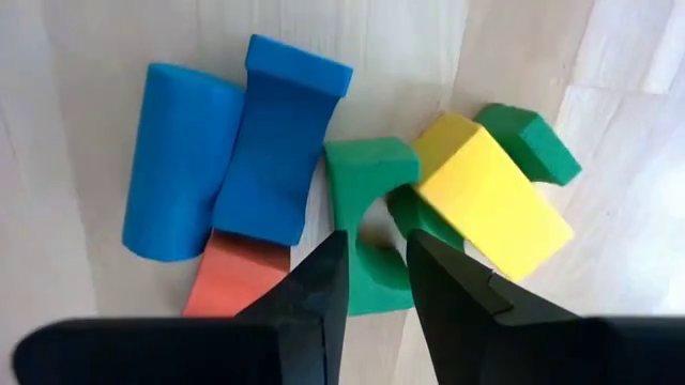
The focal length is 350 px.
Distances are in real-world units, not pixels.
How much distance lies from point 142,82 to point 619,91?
7.31 inches

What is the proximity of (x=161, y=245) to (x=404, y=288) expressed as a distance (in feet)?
0.280

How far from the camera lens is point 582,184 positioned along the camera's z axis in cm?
15.6

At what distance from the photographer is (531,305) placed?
61 mm

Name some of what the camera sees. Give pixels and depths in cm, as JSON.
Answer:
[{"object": "red arch", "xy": [238, 275], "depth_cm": 11.9}, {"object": "yellow block", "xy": [487, 198], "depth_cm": 11.7}, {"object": "blue block", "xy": [280, 139], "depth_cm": 11.2}, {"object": "blue cylinder", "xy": [176, 160], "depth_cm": 10.6}]

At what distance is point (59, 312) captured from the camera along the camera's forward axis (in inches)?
5.82

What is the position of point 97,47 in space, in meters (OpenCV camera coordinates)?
(-0.081, -0.049, 0.114)

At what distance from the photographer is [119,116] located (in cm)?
12.3

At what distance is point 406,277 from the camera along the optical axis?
0.134m

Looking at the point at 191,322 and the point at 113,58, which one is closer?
the point at 191,322

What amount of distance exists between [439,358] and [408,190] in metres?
0.064

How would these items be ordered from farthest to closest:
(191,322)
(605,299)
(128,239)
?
1. (605,299)
2. (128,239)
3. (191,322)

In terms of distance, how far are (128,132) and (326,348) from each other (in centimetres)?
10.8

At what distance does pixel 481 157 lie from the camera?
112mm

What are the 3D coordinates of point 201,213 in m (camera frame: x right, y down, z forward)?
(-0.046, 0.007, 0.115)

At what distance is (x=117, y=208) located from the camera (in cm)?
13.4

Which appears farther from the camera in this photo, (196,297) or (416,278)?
(196,297)

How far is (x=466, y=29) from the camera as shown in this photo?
4.96 inches
